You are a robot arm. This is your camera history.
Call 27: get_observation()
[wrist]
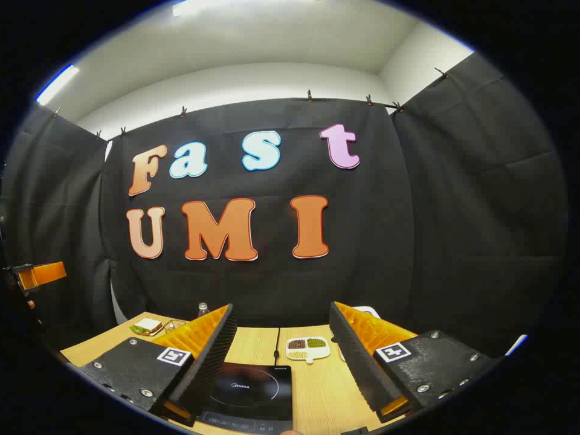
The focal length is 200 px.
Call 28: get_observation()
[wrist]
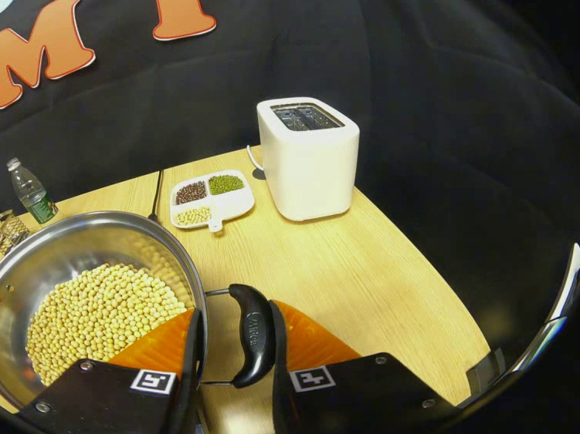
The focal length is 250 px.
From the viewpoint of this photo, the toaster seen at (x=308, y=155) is 28.5 centimetres away.
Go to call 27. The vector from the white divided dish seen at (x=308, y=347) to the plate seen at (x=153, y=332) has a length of 65.2 centimetres.
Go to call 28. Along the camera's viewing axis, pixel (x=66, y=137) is 41.8 centimetres out.
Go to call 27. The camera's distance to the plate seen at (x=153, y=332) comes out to 52.4 centimetres.
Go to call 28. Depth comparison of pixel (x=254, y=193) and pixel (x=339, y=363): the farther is pixel (x=254, y=193).
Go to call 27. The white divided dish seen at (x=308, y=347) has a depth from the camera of 55.5 centimetres.
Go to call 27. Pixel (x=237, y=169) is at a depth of 87.6 centimetres.
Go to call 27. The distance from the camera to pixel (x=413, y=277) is 84.4 centimetres.
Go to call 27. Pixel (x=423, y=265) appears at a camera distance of 79.5 centimetres.
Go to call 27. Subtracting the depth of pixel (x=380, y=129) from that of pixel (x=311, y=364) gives -47.2 centimetres.
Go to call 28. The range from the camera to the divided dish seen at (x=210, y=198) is 43.1 centimetres.
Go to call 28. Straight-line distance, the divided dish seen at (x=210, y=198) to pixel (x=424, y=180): 69.6 centimetres.
